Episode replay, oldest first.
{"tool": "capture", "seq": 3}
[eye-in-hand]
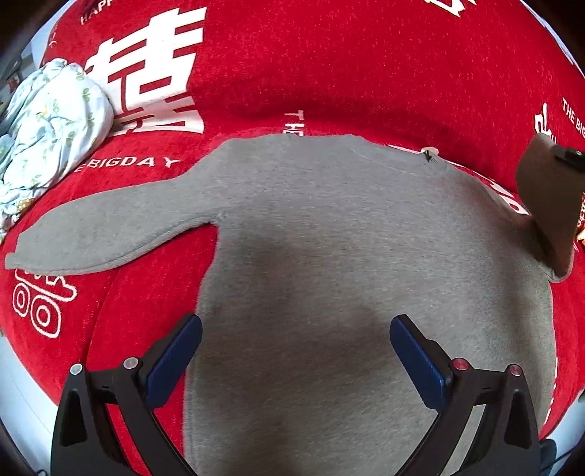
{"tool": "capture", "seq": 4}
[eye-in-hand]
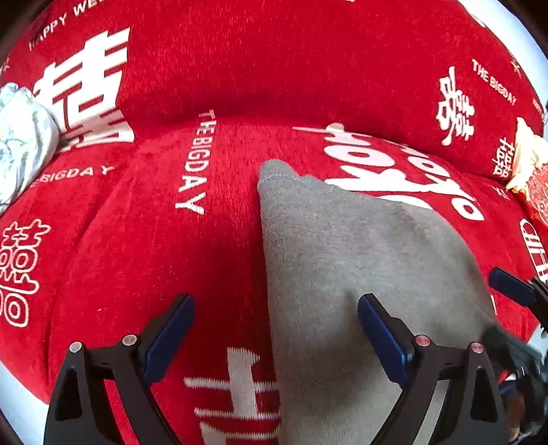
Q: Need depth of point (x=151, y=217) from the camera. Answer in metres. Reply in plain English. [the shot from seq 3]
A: From where the picture was taken, point (x=151, y=217) is about 0.208 metres away.
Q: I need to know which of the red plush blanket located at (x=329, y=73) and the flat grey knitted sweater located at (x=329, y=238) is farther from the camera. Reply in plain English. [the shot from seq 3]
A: Looking at the red plush blanket located at (x=329, y=73) and the flat grey knitted sweater located at (x=329, y=238), the one further back is the red plush blanket.
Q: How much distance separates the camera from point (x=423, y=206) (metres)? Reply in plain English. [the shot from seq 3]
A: Point (x=423, y=206) has a depth from the camera of 0.220 metres.
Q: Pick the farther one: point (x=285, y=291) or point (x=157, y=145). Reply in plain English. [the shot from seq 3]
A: Checking point (x=285, y=291) against point (x=157, y=145), the farther from the camera turns out to be point (x=157, y=145).
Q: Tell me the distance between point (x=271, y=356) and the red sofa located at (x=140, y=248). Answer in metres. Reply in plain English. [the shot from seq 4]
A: The Euclidean distance from point (x=271, y=356) to the red sofa located at (x=140, y=248) measures 0.151 metres.
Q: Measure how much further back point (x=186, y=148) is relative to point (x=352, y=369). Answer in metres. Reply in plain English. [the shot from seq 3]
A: Compared with point (x=352, y=369), point (x=186, y=148) is farther from the lens by 0.198 metres.
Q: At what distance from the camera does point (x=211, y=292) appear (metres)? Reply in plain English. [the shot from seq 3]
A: The range from the camera to point (x=211, y=292) is 0.145 metres.
